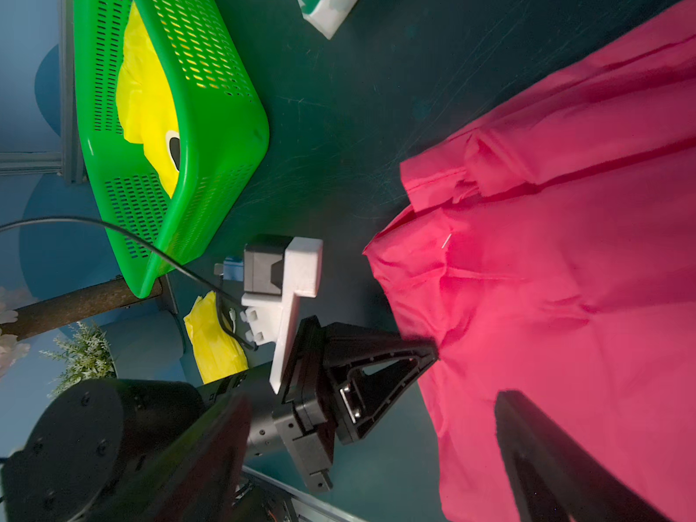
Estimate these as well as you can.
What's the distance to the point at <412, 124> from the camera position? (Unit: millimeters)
197 millimeters

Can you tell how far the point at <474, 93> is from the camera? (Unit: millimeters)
166 millimeters

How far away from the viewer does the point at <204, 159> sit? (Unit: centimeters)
24 centimeters

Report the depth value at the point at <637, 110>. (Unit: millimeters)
117 millimeters

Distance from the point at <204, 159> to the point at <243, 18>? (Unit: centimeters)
16 centimeters

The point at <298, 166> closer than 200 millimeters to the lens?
No

